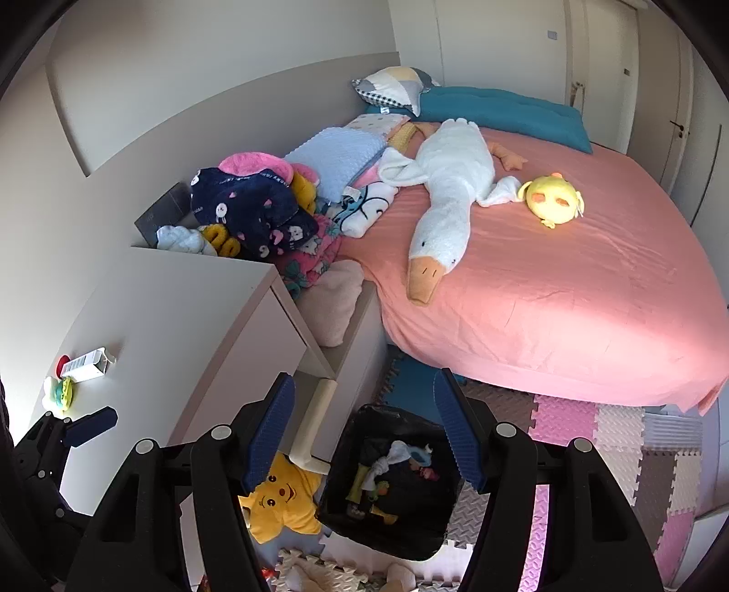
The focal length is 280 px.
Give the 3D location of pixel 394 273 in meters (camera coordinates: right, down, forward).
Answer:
(0.076, -0.082, 0.693)

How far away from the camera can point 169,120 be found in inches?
18.59

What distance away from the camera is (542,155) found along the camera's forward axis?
101.2cm

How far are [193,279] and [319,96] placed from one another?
3.764 ft

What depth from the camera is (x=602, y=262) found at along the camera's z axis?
59.4 centimetres

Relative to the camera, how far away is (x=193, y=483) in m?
0.050

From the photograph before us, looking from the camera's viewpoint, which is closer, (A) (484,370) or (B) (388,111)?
(A) (484,370)

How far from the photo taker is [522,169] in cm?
90.3

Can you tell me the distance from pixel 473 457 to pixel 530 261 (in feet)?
2.346

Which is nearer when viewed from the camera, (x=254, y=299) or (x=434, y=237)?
(x=254, y=299)

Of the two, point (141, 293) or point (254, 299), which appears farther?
point (141, 293)

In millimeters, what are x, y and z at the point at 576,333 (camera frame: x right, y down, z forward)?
(544, 69, 566)

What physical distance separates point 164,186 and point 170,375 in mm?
569

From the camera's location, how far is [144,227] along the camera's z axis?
20.29 inches

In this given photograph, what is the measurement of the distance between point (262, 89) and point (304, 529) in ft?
4.904

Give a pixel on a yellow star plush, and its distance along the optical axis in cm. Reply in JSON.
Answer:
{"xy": [280, 501], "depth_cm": 68.1}

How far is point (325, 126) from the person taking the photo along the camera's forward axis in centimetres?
112.8

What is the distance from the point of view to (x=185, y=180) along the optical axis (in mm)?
595
